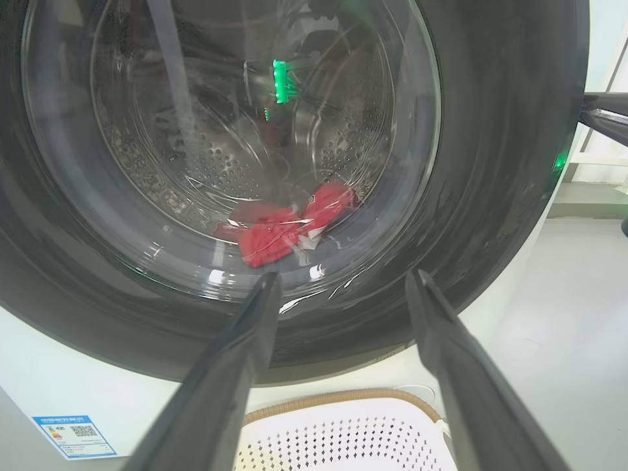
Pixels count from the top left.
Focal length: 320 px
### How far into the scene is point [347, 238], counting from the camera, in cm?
35.2 cm.

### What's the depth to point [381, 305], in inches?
12.2 in.

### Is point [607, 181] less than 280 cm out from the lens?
Yes.

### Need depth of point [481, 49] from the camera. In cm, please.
19.6 cm.

